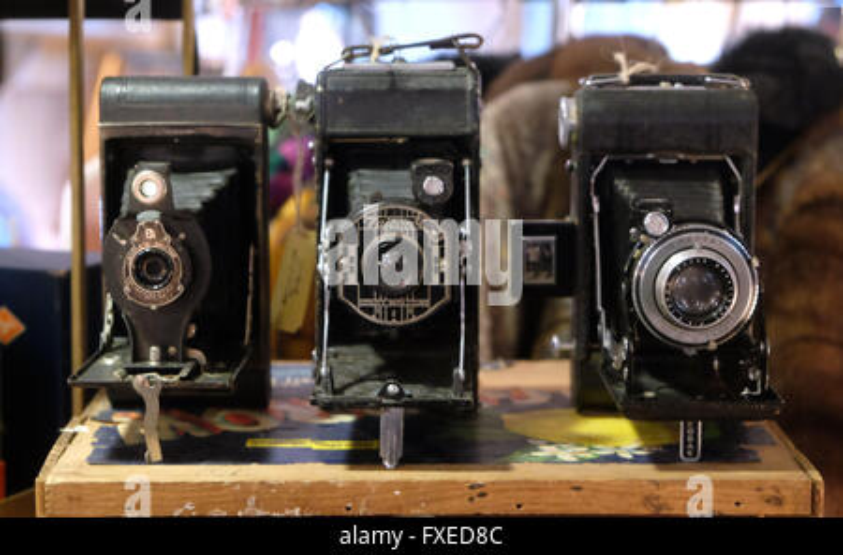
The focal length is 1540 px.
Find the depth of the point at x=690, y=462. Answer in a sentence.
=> Along the camera's viewing axis, the point at x=690, y=462 is 73.6 cm out.
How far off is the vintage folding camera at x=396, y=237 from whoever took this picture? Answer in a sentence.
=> The z-distance from the camera to the vintage folding camera at x=396, y=237 is 72.2 cm.
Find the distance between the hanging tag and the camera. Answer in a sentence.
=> The distance from the camera to the hanging tag is 84.7 cm.
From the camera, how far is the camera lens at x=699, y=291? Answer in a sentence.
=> As far as I can tell, the camera lens at x=699, y=291 is 71.5 cm from the camera.
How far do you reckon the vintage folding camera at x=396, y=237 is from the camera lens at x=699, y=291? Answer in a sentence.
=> The vintage folding camera at x=396, y=237 and the camera lens at x=699, y=291 sit about 14.4 cm from each other.
